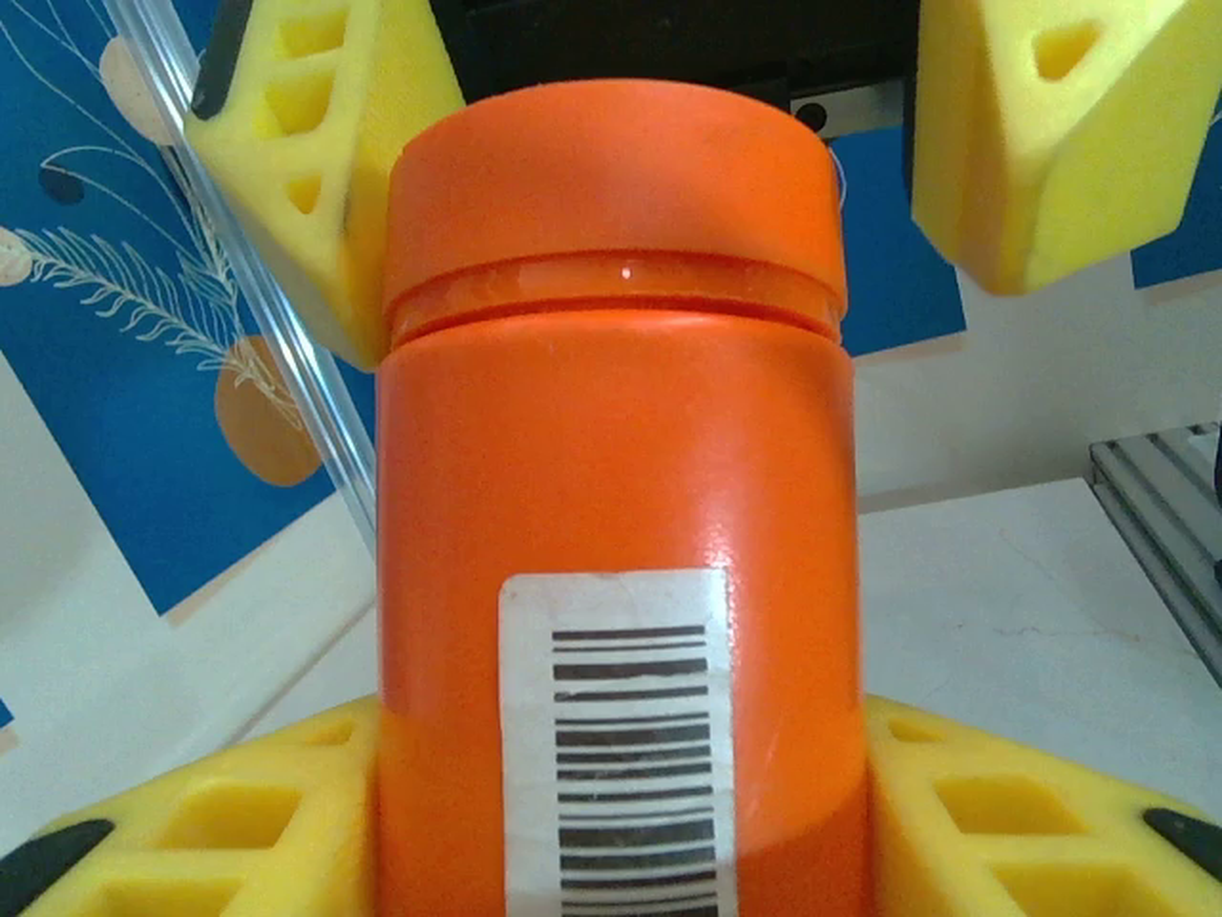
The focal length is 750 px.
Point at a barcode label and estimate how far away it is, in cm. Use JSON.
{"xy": [617, 734], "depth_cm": 5.9}
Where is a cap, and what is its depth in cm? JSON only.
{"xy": [634, 167], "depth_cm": 6.1}
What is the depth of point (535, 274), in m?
0.062
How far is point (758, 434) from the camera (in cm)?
6.2
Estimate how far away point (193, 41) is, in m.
0.725
